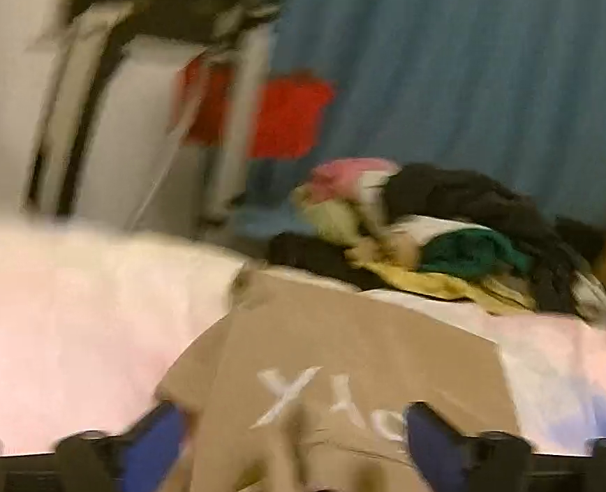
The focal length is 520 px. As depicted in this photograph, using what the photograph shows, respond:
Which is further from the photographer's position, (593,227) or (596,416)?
(593,227)

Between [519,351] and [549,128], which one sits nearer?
[519,351]

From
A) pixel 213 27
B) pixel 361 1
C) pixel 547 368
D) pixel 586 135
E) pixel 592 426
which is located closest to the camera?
pixel 592 426

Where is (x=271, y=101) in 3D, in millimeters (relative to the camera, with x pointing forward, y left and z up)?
(1136, 70, 323)

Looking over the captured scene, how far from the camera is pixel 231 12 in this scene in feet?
3.018

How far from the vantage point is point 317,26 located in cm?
141.4

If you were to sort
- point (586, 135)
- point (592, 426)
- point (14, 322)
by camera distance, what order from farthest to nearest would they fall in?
1. point (586, 135)
2. point (592, 426)
3. point (14, 322)

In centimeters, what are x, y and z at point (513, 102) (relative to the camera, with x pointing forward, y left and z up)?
(155.7, -68.0, 47.4)

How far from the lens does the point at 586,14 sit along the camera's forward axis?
1.465m

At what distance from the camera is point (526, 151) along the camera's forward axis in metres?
1.621

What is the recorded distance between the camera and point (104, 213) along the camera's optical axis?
5.141 ft

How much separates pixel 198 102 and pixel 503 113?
1011 millimetres

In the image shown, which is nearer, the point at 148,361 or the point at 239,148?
the point at 148,361

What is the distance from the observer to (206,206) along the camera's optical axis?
101.5 centimetres

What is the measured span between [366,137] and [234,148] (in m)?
0.670

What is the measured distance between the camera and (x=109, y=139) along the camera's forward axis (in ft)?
4.928

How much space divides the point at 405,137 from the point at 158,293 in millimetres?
1303

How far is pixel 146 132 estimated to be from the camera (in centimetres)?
151.1

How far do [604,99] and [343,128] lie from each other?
0.963m

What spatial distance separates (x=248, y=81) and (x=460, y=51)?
2.791 ft

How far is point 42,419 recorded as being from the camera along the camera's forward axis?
0.784 ft

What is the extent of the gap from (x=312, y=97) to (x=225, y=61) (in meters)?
0.241

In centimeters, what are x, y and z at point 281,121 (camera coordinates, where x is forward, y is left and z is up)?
(115.2, 4.9, 28.1)
